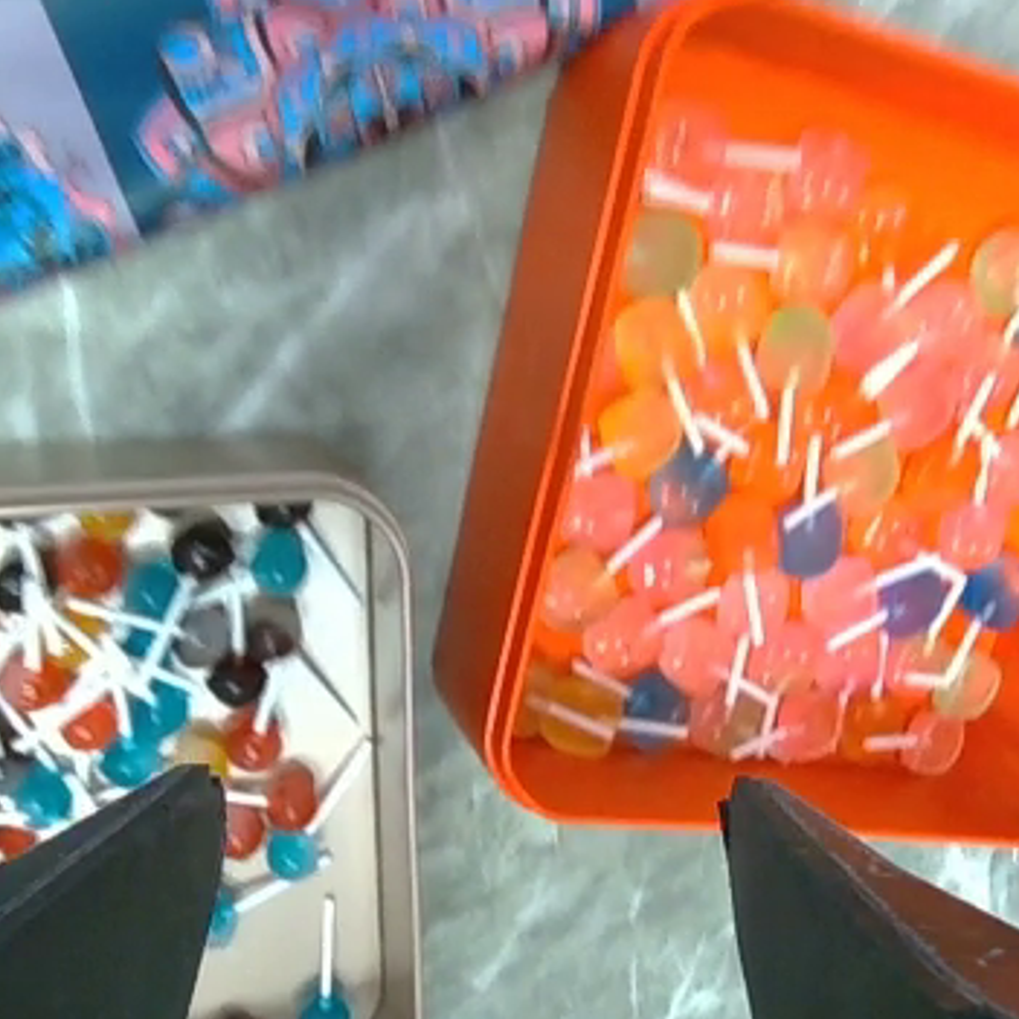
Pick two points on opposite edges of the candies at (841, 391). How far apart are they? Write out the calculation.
Physical size ~ 16.1 cm
Endpoints: (750, 757), (893, 188)
Apparent size = sqrt((893 - 750)**2 + (757 - 188)**2) = 587 px
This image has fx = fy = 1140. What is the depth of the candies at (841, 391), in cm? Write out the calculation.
Distance from the camera = focal length * physical size / apparent size = 1140 * 16.1 / 587 = 31.3 cm
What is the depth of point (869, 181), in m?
0.295
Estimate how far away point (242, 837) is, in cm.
29.7
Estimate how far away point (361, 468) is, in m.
0.284
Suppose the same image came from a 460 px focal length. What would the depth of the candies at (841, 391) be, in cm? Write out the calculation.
Distance from the camera = focal length * physical size / apparent size = 460 * 16.1 / 587 = 12.6 cm
